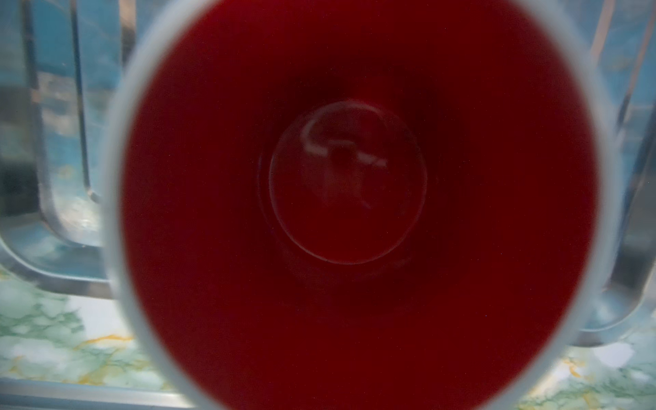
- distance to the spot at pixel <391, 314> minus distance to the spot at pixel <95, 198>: -4.0 cm
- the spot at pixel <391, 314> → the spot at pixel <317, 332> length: 2.6 cm
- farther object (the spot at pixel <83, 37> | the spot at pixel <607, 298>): The spot at pixel <607, 298>
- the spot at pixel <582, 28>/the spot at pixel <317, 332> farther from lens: The spot at pixel <582, 28>
